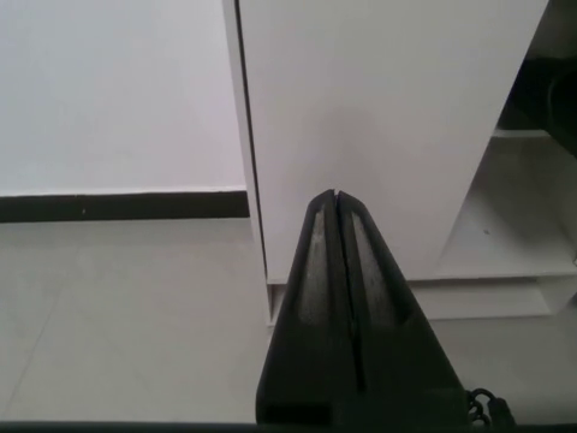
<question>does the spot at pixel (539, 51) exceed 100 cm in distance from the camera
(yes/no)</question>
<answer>no</answer>
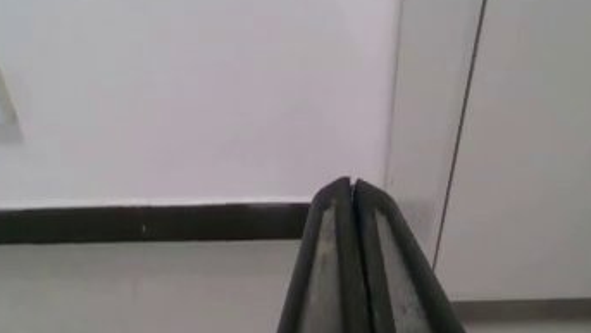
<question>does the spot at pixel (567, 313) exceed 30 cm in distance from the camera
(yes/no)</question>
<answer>yes</answer>
